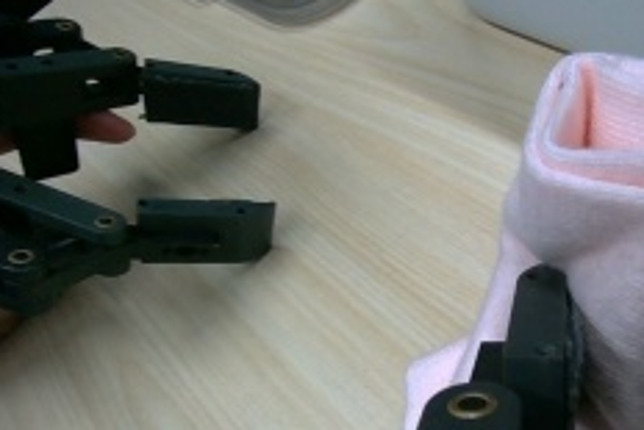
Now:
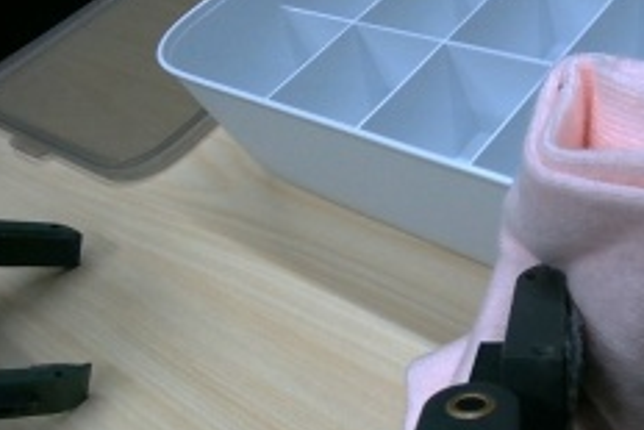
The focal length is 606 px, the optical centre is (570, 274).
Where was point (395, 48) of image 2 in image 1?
out of view
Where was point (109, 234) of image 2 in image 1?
[283, 91]
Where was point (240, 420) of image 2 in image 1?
[449, 338]
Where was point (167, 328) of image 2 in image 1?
[350, 206]
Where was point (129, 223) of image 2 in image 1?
[300, 74]
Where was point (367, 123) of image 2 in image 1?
out of view
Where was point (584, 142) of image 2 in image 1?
moved
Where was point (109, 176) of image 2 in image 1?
[278, 20]
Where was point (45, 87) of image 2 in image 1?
out of view
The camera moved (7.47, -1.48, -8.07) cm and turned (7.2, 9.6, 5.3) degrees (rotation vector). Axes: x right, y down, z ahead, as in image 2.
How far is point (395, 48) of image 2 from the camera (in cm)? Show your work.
Same point in image 1: out of view, so can't triangulate
Estimated depth ≈ 30.0 cm
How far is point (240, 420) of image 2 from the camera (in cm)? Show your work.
Same point in image 1: (449, 338)
Lens distortion: small
Without the rotation = (449, 338) rotated by (-7.2, -9.6, -5.3) degrees = (345, 438)
Shift in x = 345 - 240 = 105 px
Pixels from centre = 345 - 570 = -225 px
Depth = (focal length × move right - pixels from centre × move ahead) / shift = (606 × 7.47 - (-225) × (-8.07)) / 105 = (4526.82 - 1815.75) / 105 = 2711.07 / 105 = 25.8 cm
